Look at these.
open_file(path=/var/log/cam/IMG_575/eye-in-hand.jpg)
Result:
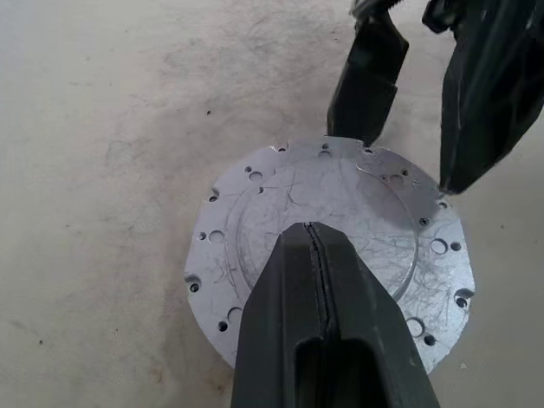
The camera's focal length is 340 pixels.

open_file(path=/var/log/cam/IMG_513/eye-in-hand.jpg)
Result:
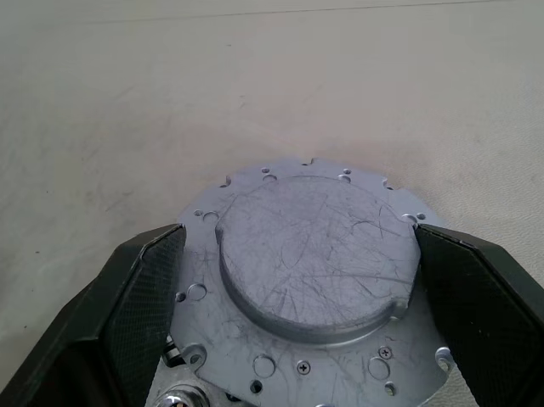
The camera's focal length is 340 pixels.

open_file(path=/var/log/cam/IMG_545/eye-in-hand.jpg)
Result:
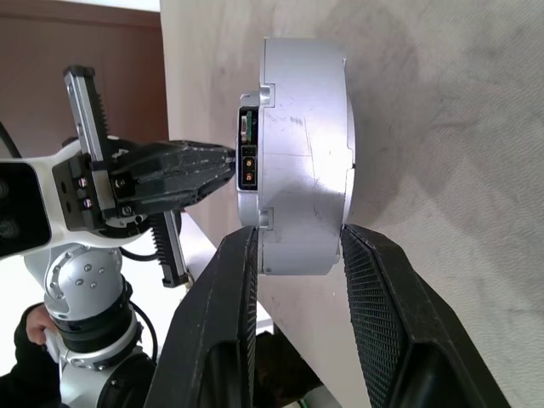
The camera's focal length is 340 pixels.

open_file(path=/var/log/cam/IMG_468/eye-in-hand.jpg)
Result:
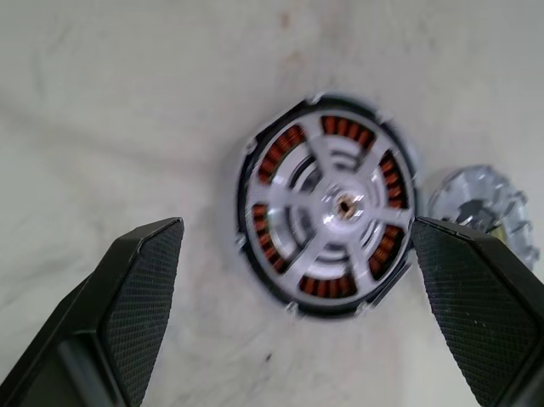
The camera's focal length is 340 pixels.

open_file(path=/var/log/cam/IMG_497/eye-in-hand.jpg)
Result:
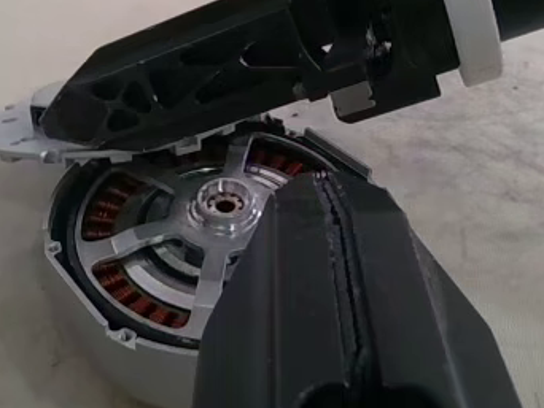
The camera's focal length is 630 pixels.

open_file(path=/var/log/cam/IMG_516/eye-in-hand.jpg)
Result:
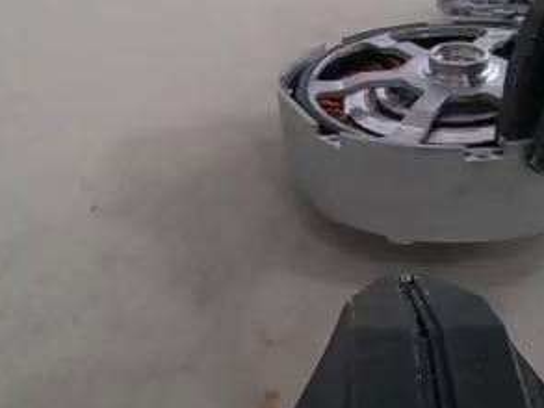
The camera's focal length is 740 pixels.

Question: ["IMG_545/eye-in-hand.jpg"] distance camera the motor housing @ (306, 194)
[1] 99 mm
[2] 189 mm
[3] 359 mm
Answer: [1] 99 mm

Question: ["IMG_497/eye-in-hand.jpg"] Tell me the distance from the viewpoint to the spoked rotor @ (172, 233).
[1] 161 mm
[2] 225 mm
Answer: [1] 161 mm

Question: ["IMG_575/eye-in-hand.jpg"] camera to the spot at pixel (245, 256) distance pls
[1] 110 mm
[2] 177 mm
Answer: [1] 110 mm

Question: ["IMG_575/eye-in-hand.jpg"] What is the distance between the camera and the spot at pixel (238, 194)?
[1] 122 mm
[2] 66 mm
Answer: [1] 122 mm

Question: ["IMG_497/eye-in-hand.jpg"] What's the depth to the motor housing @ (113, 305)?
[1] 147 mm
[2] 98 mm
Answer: [1] 147 mm

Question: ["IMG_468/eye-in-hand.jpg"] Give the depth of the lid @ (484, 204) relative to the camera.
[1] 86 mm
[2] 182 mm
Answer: [2] 182 mm

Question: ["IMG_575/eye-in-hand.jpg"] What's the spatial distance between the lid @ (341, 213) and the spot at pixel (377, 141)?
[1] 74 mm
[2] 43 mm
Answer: [1] 74 mm

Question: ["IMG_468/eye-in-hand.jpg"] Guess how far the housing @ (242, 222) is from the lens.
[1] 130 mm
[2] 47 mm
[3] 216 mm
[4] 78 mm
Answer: [1] 130 mm

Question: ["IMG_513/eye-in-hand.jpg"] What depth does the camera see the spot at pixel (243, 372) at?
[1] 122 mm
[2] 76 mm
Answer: [2] 76 mm

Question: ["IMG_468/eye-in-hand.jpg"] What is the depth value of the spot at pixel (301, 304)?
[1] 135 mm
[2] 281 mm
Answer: [1] 135 mm

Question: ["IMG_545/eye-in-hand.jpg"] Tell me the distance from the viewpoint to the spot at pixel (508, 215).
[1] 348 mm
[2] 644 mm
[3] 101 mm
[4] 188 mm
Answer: [3] 101 mm

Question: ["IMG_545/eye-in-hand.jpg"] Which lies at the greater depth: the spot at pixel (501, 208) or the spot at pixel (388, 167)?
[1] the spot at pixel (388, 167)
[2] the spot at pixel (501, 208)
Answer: [1] the spot at pixel (388, 167)

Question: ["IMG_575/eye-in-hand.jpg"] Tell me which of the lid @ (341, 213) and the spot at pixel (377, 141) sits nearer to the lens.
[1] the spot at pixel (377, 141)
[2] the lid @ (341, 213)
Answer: [2] the lid @ (341, 213)

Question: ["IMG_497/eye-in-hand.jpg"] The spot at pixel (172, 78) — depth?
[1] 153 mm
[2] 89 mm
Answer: [1] 153 mm

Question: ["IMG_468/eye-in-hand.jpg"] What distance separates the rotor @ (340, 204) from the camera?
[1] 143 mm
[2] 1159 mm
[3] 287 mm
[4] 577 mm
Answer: [1] 143 mm

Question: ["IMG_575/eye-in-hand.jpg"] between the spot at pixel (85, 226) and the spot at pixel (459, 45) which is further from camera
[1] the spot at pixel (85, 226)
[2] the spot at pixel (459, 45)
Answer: [1] the spot at pixel (85, 226)

